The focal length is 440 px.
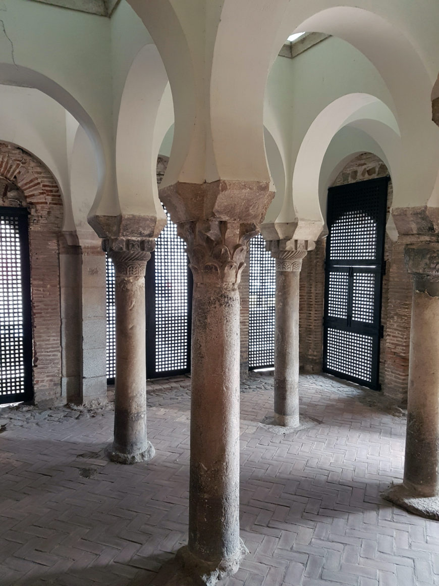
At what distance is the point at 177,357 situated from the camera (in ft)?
32.2

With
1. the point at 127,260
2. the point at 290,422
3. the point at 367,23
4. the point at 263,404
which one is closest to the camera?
the point at 367,23

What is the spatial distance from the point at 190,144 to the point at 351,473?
15.0 ft

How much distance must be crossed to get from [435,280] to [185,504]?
368 centimetres

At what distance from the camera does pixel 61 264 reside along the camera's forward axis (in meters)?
7.99

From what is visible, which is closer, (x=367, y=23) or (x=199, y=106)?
(x=199, y=106)

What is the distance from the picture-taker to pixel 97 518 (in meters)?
4.60

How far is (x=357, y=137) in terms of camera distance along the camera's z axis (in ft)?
29.5

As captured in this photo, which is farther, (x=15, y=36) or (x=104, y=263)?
(x=104, y=263)

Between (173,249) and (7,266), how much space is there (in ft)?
11.0

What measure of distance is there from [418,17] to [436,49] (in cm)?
34

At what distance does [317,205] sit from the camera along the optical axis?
6645mm

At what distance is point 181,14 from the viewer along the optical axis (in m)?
3.12

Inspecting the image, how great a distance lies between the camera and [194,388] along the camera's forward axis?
361 cm

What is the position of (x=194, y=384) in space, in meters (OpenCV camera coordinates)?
(-0.21, 0.75, 3.60)

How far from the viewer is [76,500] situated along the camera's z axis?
498 centimetres

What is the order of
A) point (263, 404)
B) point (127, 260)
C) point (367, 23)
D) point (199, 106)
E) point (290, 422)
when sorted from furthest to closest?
point (263, 404) > point (290, 422) > point (127, 260) > point (367, 23) > point (199, 106)

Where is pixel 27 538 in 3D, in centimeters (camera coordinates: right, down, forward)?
(-188, 241, 429)

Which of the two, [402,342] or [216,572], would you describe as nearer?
[216,572]

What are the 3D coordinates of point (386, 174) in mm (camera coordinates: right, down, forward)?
(3393, -2400, 8875)

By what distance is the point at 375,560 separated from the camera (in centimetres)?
394

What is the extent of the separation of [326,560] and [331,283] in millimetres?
7215

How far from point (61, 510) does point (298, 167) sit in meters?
5.34
